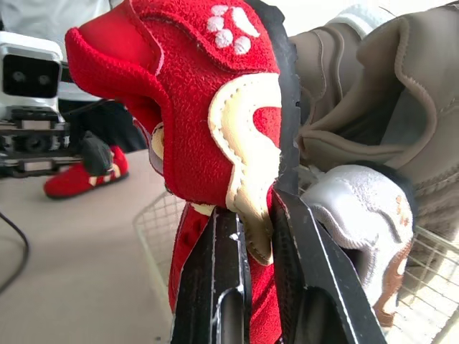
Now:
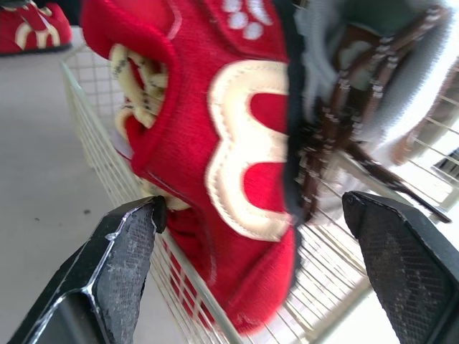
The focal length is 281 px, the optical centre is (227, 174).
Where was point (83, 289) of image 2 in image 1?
on the gripper
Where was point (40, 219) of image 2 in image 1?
out of view
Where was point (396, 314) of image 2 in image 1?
on the gripper
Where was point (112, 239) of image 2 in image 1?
on the gripper
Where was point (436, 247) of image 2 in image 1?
on the gripper
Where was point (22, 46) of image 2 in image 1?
[93, 184]
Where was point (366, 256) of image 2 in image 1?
on the gripper
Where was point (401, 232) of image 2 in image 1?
on the gripper
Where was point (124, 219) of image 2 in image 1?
on the gripper
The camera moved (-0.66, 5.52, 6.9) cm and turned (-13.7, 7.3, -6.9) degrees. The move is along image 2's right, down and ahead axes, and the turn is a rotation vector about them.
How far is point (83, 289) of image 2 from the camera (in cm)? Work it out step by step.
In image 1: it moves with the camera, so can't triangulate
Depth ≈ 5.7 cm
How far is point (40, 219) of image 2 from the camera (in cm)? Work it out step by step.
In image 1: out of view, so can't triangulate
Depth ≈ 22.6 cm
